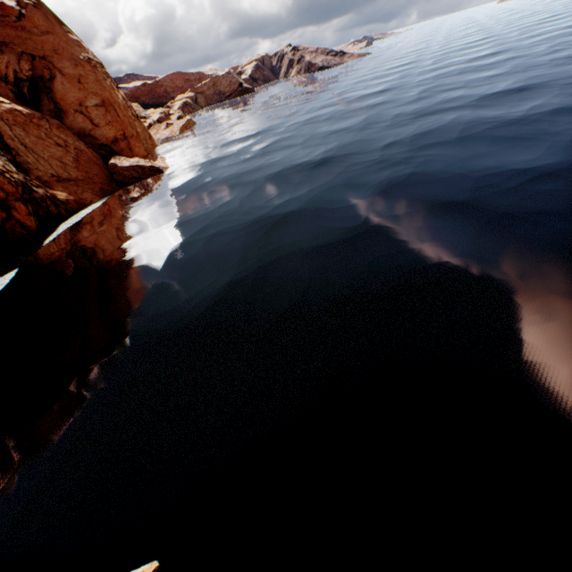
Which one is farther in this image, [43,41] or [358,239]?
[43,41]

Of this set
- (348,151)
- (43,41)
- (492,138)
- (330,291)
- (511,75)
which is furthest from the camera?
(43,41)

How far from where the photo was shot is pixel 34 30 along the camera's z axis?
105ft

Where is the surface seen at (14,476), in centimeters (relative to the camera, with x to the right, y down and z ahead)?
(-738, 519, 779)

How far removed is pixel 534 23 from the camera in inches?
2482

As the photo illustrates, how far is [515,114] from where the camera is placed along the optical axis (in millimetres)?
20703

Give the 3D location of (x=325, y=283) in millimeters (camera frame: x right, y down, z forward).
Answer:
(1534, -86, 11031)

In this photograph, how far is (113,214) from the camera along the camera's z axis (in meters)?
24.7

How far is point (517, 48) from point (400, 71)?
17721 mm

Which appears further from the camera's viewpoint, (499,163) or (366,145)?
(366,145)

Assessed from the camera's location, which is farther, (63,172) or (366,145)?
(63,172)

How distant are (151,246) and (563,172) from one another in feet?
71.6

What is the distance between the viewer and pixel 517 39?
50031mm

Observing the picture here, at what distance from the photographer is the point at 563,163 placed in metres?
13.9

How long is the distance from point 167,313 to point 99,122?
121 ft

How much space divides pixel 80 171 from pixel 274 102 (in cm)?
4642

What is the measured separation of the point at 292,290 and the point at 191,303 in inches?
172

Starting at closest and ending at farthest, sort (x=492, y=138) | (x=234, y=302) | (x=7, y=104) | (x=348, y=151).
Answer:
(x=234, y=302) < (x=492, y=138) < (x=348, y=151) < (x=7, y=104)

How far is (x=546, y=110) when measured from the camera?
65.5 ft

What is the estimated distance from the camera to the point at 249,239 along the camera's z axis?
15.4 m

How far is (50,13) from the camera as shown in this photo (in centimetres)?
3391

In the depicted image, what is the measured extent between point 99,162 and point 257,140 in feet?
58.9

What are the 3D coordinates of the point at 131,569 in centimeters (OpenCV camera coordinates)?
(-305, 562, 566)
